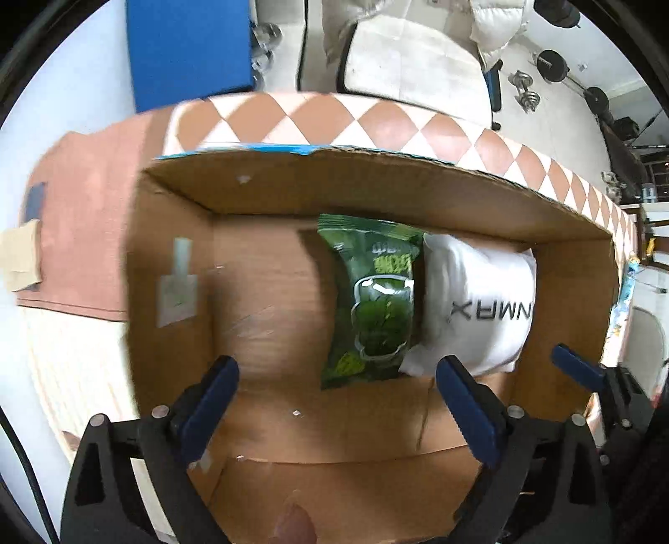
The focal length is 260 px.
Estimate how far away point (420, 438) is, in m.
0.226
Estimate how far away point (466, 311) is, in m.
0.157
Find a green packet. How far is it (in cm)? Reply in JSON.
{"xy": [377, 252], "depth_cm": 16.9}
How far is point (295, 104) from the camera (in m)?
0.195
